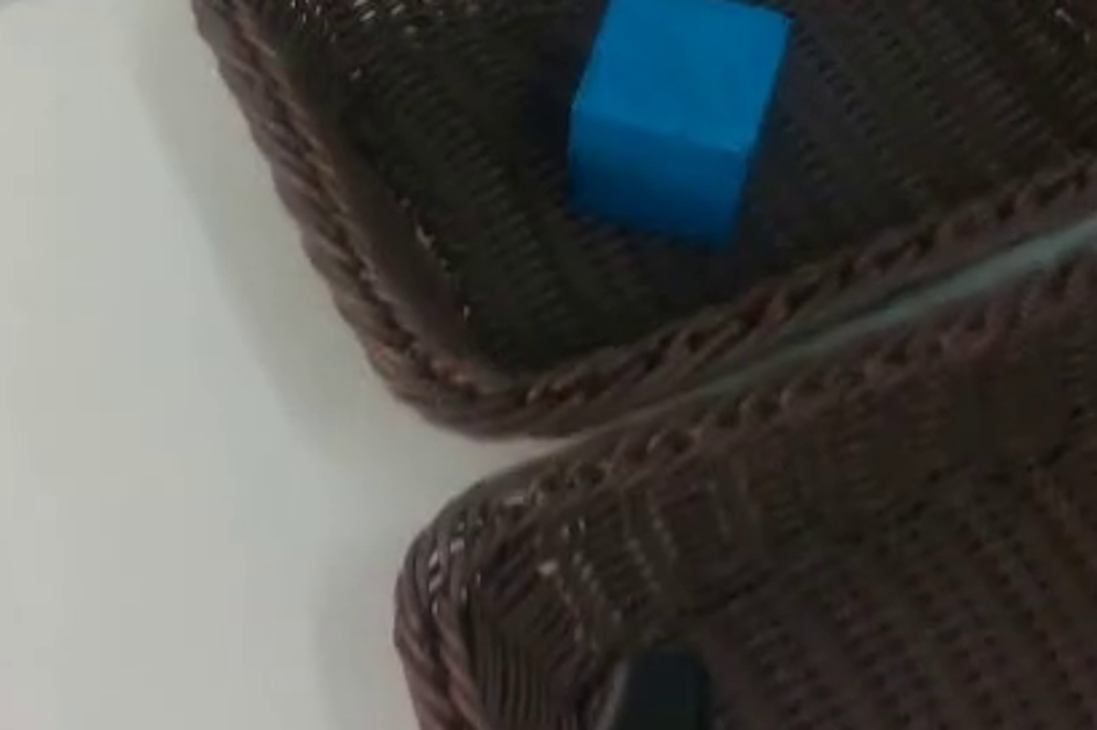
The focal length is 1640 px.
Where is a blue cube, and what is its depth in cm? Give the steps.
Position in the image: (677, 87)
Edges: (579, 84), (760, 134)
Size in pixels = √((760 - 579)² + (134 - 84)²) = 188 px
Actual size ≈ 5.0 cm
Distance = focal length · actual size / size in pixels = 1640 · 5.0 / 188 = 43.6 cm
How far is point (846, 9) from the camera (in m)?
0.527
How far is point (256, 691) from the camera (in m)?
0.421
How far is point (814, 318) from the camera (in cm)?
40.6
